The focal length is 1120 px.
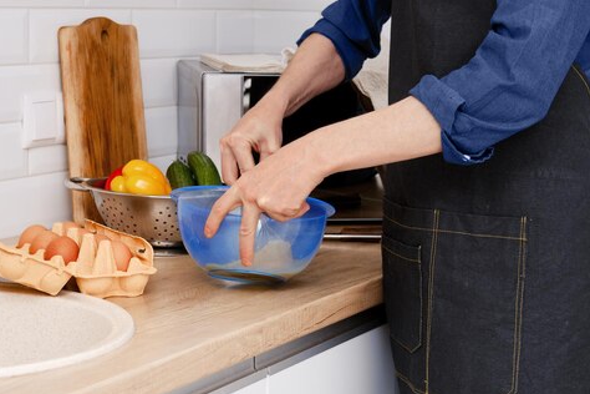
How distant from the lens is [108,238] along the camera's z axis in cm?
150

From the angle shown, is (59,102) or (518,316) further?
(59,102)

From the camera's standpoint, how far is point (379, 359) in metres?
1.58

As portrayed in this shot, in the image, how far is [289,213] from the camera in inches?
49.4

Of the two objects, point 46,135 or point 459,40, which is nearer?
point 459,40

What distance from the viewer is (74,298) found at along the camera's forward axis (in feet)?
4.42

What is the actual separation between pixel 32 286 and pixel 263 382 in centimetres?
30

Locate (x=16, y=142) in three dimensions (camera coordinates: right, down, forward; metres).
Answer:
(-0.43, -0.08, 1.77)

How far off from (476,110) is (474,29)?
180 mm

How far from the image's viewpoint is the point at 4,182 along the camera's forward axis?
175 cm

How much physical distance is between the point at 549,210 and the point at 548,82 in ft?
0.64

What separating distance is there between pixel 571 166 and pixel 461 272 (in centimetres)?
18

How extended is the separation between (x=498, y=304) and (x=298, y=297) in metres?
0.25

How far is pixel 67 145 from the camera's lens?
1832 millimetres

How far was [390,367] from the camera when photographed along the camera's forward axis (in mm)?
1615

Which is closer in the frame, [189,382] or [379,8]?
[189,382]

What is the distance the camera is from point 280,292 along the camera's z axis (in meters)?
1.43

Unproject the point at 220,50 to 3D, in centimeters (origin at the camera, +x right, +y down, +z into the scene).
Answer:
(-15, -29, 225)

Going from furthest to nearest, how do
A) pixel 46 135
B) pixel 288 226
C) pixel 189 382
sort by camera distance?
pixel 46 135 > pixel 288 226 > pixel 189 382

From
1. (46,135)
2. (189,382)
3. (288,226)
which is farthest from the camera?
(46,135)

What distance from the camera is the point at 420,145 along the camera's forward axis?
121cm

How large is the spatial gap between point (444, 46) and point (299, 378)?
44cm

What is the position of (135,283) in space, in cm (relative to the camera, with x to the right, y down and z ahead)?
(-19, 10, 137)
